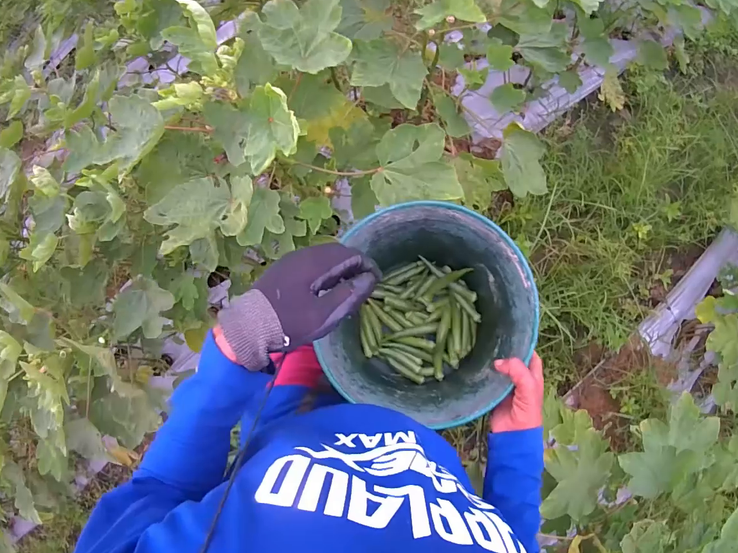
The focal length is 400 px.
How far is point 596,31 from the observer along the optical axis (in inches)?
34.97

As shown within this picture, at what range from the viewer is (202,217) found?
0.461m

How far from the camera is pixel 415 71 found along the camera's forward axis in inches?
21.20

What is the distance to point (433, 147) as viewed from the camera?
1.984 feet

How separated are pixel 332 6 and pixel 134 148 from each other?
318 mm

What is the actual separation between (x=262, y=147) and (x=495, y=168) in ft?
1.738

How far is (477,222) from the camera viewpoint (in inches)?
20.09

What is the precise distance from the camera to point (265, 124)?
40.7 centimetres

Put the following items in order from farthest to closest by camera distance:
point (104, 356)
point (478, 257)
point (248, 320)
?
point (478, 257)
point (104, 356)
point (248, 320)

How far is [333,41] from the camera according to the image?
42.3 cm

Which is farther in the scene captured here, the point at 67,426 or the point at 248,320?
the point at 67,426

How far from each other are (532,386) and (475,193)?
502 mm

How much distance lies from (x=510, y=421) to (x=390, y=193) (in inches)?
14.84

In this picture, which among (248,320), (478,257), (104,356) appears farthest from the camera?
(478,257)

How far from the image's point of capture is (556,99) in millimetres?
1222

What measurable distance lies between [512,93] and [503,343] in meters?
0.497

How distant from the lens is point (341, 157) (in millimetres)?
758

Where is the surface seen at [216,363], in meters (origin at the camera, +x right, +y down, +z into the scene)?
(-0.132, 0.075, 0.320)

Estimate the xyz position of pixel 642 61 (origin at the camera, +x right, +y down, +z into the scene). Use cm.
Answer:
(83.3, -66.4, 84.5)

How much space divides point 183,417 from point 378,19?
0.698 metres

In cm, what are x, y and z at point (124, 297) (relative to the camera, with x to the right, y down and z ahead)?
(-43.5, 3.3, 60.8)

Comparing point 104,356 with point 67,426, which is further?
point 67,426
